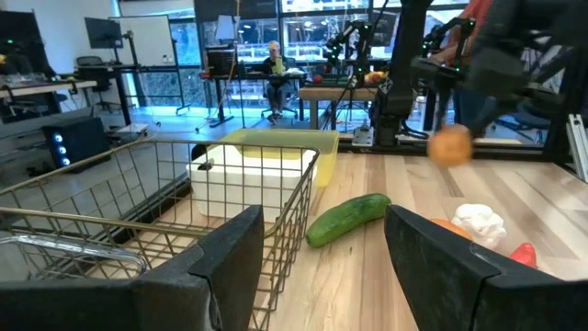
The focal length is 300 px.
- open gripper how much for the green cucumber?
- I'd put it at 40 millimeters.
